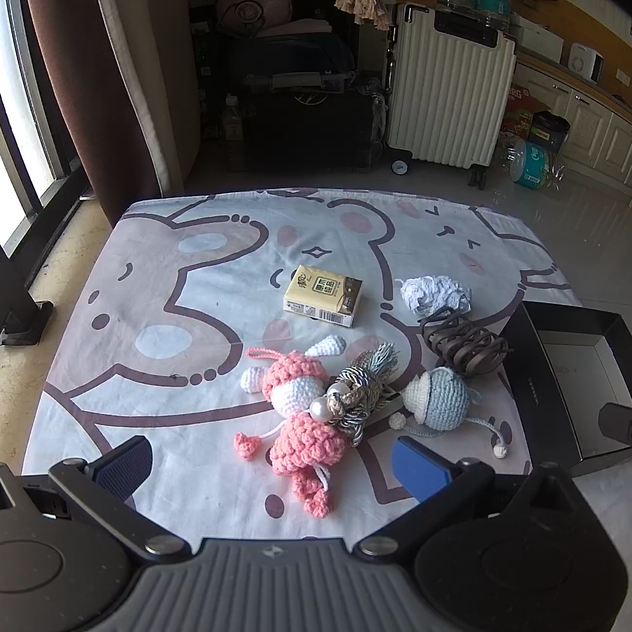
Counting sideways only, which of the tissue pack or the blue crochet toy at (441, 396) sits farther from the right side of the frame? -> The tissue pack.
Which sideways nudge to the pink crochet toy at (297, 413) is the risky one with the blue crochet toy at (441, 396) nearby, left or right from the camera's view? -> Right.
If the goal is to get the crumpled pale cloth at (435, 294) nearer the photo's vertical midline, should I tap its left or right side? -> Right.
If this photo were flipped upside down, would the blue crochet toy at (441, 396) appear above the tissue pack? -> Yes.
